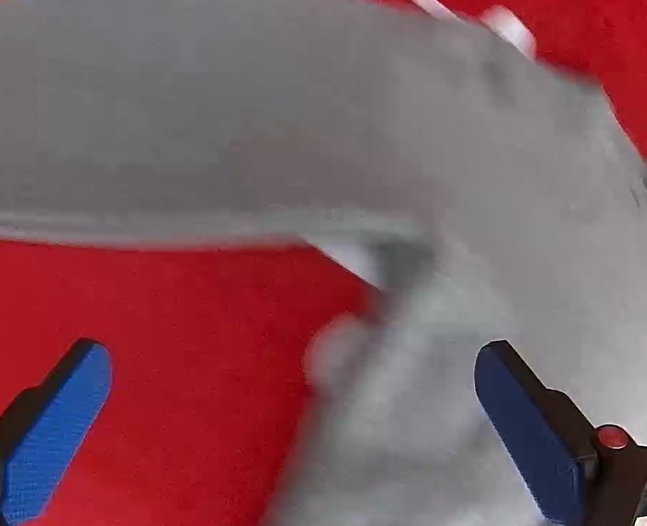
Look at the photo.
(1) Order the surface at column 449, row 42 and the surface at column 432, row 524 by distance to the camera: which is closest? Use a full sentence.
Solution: Of the surface at column 449, row 42 and the surface at column 432, row 524, the one in front from the camera's view is the surface at column 432, row 524.
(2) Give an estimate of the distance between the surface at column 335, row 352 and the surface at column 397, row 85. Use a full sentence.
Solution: The vector from the surface at column 335, row 352 to the surface at column 397, row 85 has a length of 13.9 centimetres.
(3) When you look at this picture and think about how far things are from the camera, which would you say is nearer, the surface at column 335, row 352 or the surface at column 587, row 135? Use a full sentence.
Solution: Of the surface at column 335, row 352 and the surface at column 587, row 135, nearest the camera position is the surface at column 335, row 352.
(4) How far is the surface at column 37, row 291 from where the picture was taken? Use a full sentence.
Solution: The camera's distance to the surface at column 37, row 291 comes out to 16.0 centimetres.
